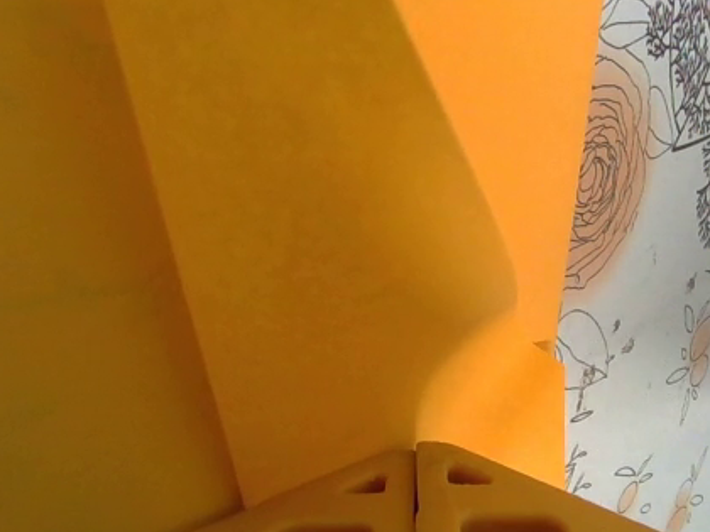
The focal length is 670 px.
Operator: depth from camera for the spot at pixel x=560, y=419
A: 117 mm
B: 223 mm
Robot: A
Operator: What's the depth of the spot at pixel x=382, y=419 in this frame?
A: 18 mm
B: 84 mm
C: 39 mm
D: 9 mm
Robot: B
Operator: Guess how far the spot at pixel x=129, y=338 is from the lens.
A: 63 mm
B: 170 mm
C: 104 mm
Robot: A
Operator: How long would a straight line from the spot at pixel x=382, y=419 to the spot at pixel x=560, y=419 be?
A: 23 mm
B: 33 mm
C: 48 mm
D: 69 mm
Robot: C
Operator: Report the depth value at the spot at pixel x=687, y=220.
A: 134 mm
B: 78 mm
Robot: A
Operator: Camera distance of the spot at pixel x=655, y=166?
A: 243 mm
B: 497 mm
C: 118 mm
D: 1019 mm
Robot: C
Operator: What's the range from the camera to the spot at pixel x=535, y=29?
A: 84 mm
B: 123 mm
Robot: A
